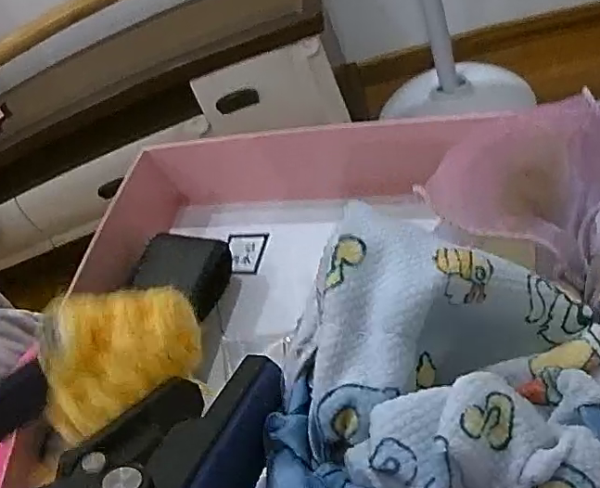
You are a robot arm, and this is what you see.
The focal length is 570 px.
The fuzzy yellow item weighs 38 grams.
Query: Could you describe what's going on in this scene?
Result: A pink-sided box with a pale bottom holds a patterned light blue cloth, a sheer pinkish fabric and a dark object. A fuzzy yellow item is near dark gripper parts at the lower left. Behind the box are pale storage units with dark oval handle holes, a round white base with a pole, and a wooden floor.
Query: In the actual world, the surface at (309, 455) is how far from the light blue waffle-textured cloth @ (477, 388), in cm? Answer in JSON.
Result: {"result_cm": 3.5}
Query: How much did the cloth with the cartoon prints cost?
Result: I can't tell its price from a photo.
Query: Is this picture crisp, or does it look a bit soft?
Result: A bit soft and blurry
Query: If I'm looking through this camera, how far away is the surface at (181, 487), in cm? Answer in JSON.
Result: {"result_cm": 8.0}
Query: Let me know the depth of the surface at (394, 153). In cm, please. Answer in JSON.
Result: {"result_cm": 26.9}
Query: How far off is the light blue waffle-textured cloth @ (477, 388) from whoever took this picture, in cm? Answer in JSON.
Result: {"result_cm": 9.6}
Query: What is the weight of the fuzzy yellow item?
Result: 38 grams
